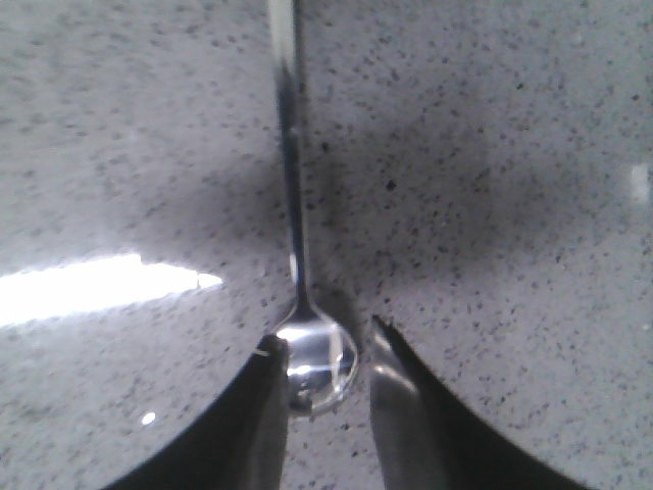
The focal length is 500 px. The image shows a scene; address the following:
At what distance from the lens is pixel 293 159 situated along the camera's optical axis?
17.0cm

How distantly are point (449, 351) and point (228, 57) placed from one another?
131mm

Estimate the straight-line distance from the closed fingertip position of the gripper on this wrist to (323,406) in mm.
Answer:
79

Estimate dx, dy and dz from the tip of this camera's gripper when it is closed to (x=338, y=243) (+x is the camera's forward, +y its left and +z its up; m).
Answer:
(0.061, -0.002, 0.028)

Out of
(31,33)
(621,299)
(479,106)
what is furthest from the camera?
(621,299)

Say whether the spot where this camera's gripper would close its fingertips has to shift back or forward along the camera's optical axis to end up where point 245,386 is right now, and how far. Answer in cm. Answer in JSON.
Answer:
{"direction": "back", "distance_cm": 2.8}

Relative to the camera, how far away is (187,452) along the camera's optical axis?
0.228ft

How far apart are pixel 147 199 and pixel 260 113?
0.047 m

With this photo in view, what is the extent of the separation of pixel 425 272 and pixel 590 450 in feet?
0.347

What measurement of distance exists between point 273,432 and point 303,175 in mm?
100

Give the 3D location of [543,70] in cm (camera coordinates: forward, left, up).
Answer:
(17.7, -7.7, 5.7)

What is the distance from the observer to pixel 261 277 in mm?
177

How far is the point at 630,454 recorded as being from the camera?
210 mm

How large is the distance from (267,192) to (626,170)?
13.2 centimetres

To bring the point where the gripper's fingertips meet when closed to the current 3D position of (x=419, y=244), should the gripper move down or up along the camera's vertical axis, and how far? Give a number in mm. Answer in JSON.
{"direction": "up", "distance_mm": 28}

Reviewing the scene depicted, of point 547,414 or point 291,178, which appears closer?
point 291,178

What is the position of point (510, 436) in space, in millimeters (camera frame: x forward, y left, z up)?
(200, -74, -80)

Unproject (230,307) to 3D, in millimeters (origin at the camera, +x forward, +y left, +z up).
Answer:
(177, 33, -26)

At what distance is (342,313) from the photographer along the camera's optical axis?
0.183 metres

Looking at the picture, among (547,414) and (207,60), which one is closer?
(207,60)

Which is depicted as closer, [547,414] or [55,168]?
[55,168]

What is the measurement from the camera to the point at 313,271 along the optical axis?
0.178 meters

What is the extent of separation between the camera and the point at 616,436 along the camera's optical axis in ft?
0.681

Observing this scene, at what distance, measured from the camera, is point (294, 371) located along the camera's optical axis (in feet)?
0.599

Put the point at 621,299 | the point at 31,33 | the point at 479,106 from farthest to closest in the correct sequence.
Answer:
the point at 621,299 → the point at 479,106 → the point at 31,33

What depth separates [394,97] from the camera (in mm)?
171

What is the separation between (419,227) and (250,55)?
8.2 cm
